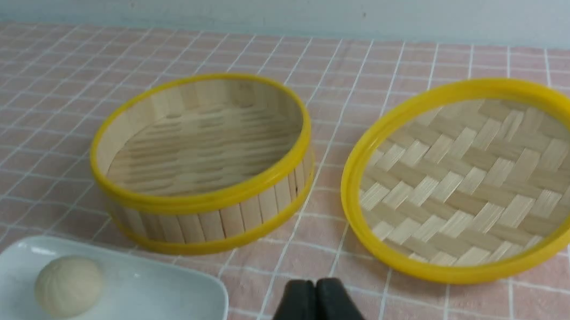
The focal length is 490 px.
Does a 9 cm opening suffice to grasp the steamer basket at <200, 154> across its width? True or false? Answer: false
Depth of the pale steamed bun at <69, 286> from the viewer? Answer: ~38.1 cm
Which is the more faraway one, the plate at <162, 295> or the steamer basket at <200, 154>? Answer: the steamer basket
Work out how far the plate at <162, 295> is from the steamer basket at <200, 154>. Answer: ~17.2 cm
